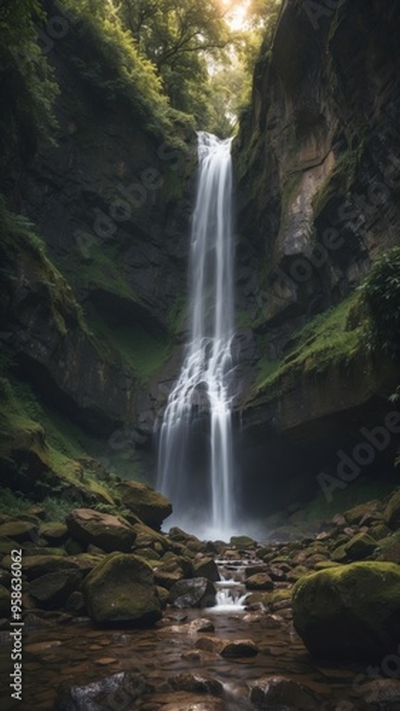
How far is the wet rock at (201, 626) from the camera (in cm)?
651.6
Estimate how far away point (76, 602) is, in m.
6.812
